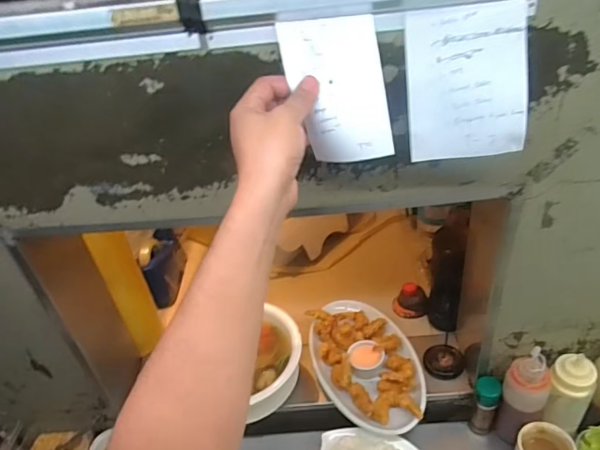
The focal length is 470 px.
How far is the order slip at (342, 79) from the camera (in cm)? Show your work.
Endpoints: (323, 18), (348, 162)
True size ≈ 13.5 cm
Size in the image = √((348 - 323)² + (162 - 18)²) = 146 px
Depth = focal length × true size / size in the image = 470 × 13.5 / 146 = 43.5 cm
